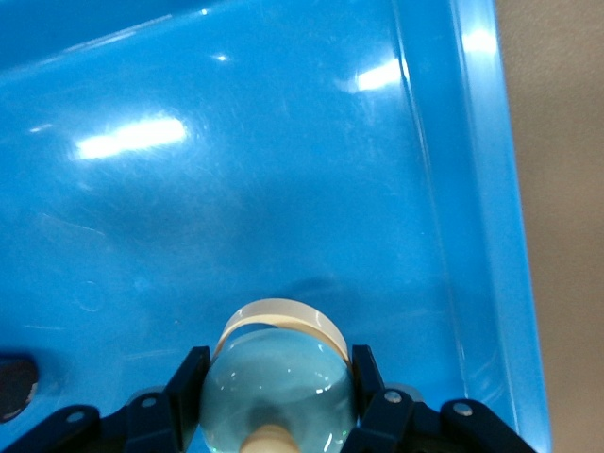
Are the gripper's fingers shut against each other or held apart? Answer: They are held apart, with a rounded object between them.
The spot at <523, 75> or the point at <276, 393>, farther from camera? Answer: The spot at <523, 75>.
Could you work out the distance between the tray floor at <283, 171> and the spot at <295, 19>? Roughly is fine. Answer: 0.06 meters.
Depth-wise, which is further back, the tray floor at <283, 171> or the spot at <179, 424>? Answer: The tray floor at <283, 171>.
Along the viewing direction, how far away is the spot at <287, 16>? Roughly is fine. Answer: 0.15 meters.
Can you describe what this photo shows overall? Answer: A glossy blue plastic tray fills most of the view, with a plain brownish surface beyond its right edge. At the bottom, black gripper fingers are on either side of a rounded, shiny, pale blue-green object with a cream-coloured band and a cream-coloured part at its base. Part of a dark object shows at the left edge, and bright lights reflect off the tray.
